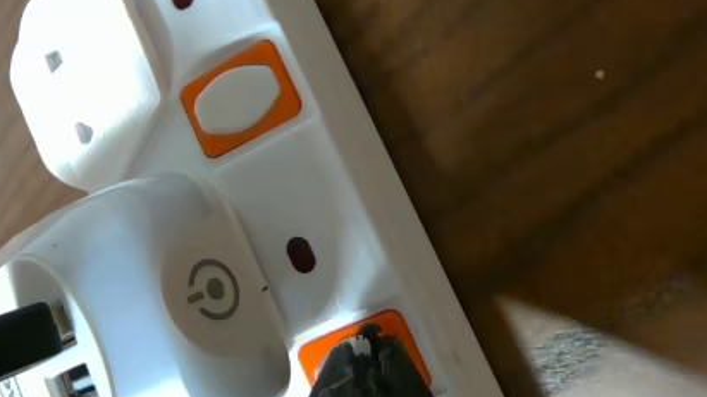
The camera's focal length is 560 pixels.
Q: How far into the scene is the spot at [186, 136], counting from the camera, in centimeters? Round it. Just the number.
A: 11
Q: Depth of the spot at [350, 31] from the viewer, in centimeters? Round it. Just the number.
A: 12
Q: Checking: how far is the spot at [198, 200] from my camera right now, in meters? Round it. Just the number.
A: 0.09
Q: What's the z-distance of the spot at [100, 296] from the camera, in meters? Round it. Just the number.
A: 0.08
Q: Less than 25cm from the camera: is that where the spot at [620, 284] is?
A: Yes
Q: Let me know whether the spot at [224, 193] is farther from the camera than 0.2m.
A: No
